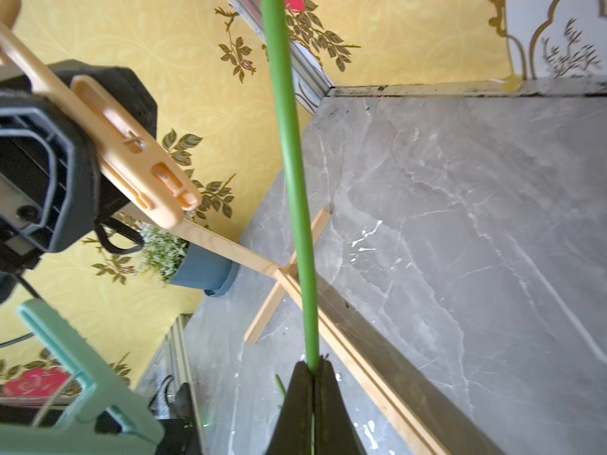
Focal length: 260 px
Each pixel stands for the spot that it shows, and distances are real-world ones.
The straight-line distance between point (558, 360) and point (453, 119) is 12 inches.
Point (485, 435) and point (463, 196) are 10 inches apart.
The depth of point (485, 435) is 9 inches.
